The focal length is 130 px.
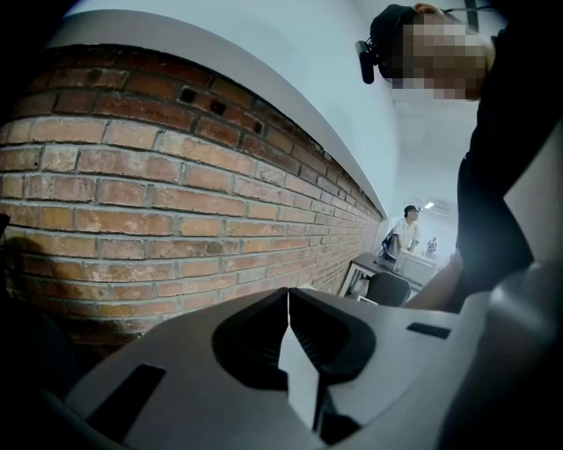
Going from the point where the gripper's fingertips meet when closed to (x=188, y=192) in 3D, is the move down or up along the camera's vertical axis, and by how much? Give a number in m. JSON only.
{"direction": "up", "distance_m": 0.125}

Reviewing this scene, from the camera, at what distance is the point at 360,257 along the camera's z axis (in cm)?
157.6

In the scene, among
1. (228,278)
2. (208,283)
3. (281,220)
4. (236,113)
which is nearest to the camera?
(236,113)

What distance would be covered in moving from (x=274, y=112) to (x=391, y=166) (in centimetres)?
177.0

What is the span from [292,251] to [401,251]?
130.3 cm

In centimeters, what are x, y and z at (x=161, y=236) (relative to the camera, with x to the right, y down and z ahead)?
(-27.4, 2.8, 23.8)

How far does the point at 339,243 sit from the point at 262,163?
0.83 meters

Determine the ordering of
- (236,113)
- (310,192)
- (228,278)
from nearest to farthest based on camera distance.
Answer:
(236,113) → (228,278) → (310,192)

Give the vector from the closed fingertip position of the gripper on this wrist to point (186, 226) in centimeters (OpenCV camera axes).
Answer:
(-23.5, -4.9, 16.5)

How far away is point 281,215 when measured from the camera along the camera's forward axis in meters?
0.47

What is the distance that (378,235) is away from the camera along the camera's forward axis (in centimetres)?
247.0

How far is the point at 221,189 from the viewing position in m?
0.31

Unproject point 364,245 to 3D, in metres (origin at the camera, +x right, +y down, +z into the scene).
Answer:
(1.214, 0.317, 1.781)

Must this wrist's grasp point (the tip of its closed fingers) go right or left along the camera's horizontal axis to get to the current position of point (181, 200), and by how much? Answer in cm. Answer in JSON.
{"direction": "left", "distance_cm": 23.4}

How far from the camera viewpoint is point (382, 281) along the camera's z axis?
1031 mm

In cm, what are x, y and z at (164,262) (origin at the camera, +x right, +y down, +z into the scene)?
(-28.5, 9.2, 25.0)

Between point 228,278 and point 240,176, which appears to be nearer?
point 240,176

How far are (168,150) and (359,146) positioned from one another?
645 millimetres

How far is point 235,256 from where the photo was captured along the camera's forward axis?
1.273ft

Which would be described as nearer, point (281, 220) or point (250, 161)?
point (250, 161)

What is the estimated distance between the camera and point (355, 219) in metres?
1.10

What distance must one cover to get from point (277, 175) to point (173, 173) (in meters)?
0.29

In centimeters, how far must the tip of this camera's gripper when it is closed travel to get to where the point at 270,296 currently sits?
2.4

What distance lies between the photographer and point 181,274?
286mm

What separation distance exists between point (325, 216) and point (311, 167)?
292mm

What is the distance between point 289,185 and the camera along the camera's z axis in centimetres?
46.3

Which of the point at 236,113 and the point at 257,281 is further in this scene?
the point at 257,281
